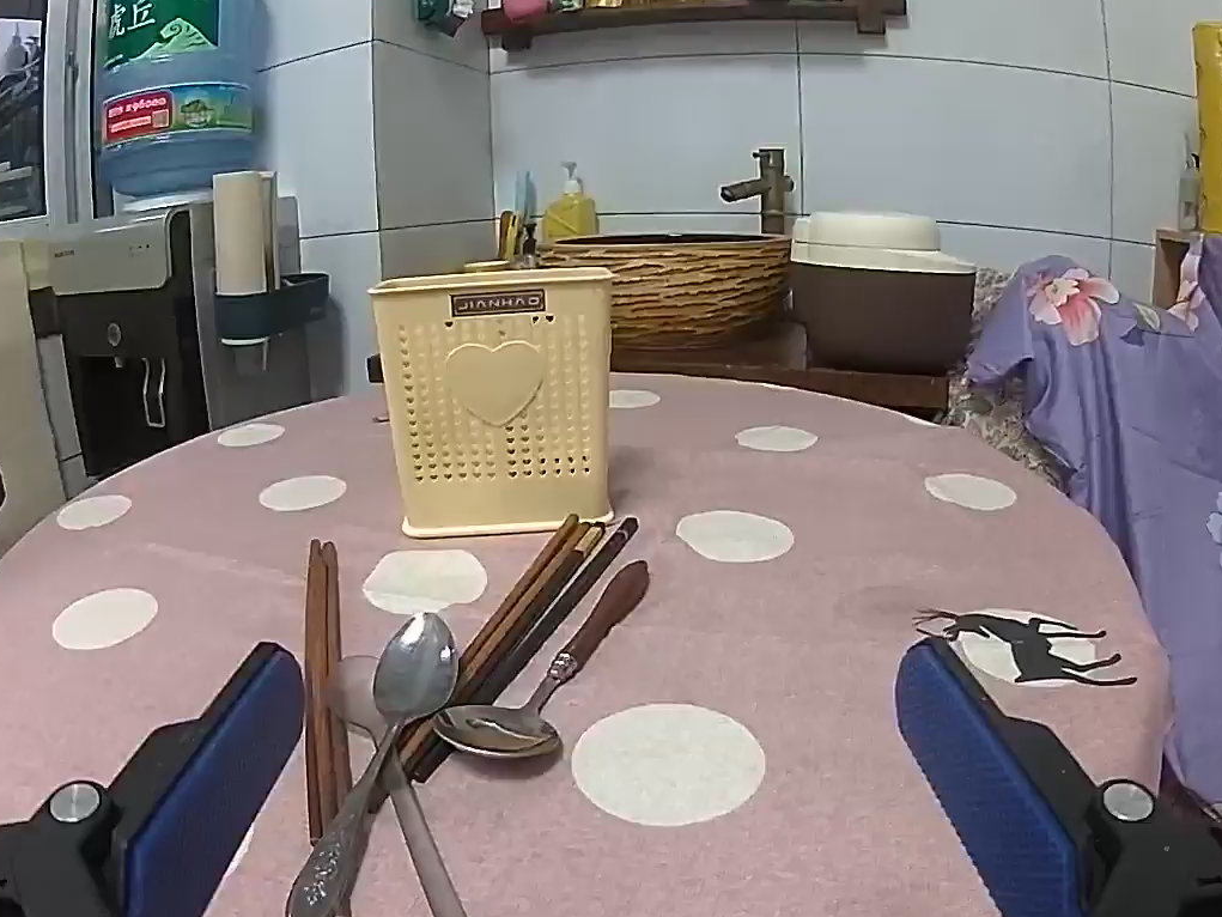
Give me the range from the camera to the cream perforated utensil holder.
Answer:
Somewhere near 41.7 centimetres.
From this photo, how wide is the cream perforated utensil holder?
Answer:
It measures about 12.9 centimetres.
